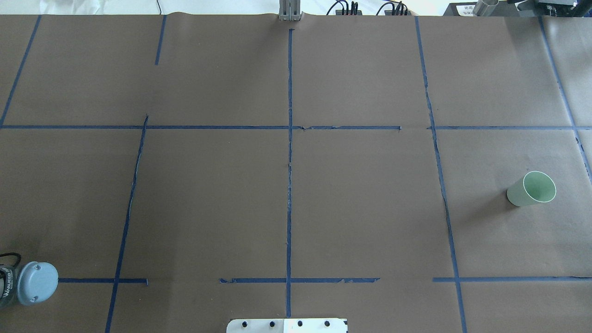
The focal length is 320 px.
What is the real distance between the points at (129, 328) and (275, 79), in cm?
72.6
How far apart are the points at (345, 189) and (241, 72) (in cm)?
46.7
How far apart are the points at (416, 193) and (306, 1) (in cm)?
82.1
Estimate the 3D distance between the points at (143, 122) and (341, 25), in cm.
66.7
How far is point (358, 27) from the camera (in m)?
1.026
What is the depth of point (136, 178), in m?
0.838
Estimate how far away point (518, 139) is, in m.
0.889
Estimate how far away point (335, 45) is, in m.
0.999
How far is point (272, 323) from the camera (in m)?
0.707
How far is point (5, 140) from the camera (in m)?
0.872
